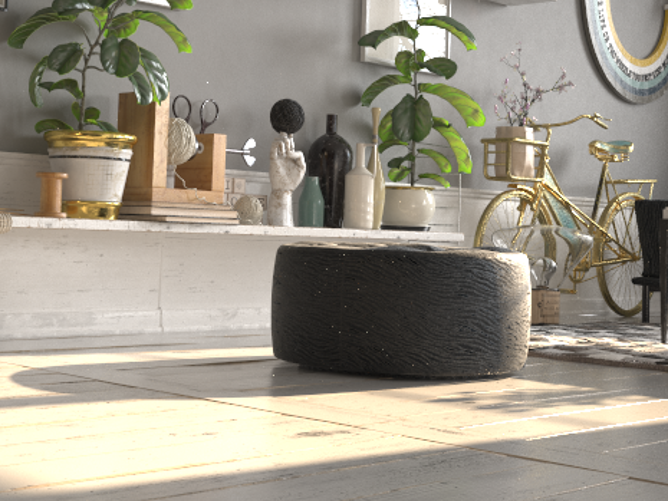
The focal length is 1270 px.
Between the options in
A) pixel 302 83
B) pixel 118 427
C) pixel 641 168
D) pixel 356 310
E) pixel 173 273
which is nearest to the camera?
pixel 118 427

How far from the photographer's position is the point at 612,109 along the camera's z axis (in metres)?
6.80

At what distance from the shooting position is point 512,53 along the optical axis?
581 cm

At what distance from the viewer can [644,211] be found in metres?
6.10

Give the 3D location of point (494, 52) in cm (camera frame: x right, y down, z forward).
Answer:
(76, -94, 600)

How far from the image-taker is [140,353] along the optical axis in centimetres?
375

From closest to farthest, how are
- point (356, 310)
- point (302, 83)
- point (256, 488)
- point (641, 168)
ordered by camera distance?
point (256, 488) < point (356, 310) < point (302, 83) < point (641, 168)

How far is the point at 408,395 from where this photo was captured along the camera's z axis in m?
3.05

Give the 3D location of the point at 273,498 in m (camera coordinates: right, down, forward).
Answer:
(-0.09, 0.35, 1.83)

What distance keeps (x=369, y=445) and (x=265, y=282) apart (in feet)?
8.69

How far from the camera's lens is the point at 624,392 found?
330 centimetres

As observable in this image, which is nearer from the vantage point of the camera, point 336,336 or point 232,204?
point 336,336

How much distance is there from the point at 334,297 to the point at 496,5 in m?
3.03

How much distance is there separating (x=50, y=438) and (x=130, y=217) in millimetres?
2031

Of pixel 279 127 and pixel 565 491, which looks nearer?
pixel 565 491

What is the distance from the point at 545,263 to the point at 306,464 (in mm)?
3486

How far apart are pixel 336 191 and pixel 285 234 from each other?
1.54ft

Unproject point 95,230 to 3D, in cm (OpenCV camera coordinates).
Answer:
(-82, -7, 431)

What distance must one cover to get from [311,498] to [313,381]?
140cm

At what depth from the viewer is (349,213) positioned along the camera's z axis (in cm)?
490

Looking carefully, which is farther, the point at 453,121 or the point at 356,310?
the point at 453,121

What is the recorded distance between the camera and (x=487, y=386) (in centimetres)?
329

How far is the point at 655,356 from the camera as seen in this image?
4061mm
